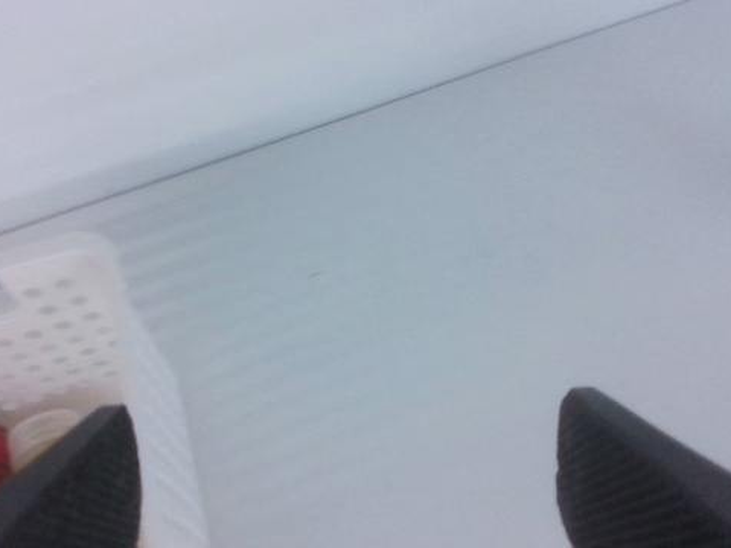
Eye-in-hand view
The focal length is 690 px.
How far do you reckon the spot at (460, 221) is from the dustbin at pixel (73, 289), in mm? I'd say 258 millimeters.
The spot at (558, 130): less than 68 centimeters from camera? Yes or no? Yes
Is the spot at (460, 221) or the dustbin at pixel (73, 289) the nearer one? Should be the dustbin at pixel (73, 289).
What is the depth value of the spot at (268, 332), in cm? 43.9 centimeters, roughly.
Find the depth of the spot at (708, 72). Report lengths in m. That's 0.516 meters.
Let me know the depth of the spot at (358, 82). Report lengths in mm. Depth: 479 millimeters.
